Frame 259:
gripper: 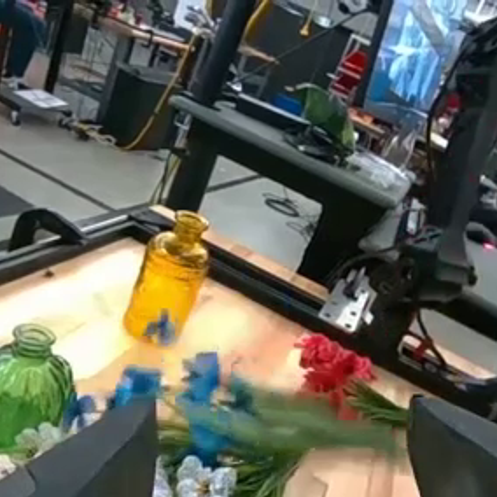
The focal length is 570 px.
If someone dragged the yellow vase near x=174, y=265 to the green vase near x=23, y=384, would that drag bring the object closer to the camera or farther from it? closer
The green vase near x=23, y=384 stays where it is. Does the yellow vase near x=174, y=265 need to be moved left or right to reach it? left
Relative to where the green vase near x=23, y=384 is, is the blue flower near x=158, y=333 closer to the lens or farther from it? farther
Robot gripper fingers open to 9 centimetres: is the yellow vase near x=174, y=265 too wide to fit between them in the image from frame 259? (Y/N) N
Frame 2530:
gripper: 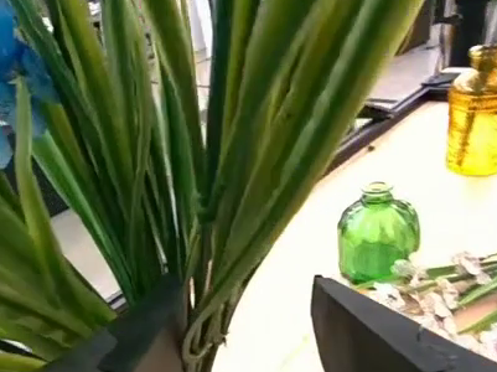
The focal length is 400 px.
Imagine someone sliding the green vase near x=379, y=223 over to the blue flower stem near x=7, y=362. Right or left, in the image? left
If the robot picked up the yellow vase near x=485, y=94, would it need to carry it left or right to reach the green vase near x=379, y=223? left
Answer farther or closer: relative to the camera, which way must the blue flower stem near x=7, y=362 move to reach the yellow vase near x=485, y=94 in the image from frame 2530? farther
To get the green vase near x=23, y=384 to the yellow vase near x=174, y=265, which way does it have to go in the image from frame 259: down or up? up
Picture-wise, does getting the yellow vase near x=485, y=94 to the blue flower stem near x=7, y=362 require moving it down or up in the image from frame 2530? down
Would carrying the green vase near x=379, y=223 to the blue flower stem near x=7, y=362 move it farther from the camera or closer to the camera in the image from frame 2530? closer
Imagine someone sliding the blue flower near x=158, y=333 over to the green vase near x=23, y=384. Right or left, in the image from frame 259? left
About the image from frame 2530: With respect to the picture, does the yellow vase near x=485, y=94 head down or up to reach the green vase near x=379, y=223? down
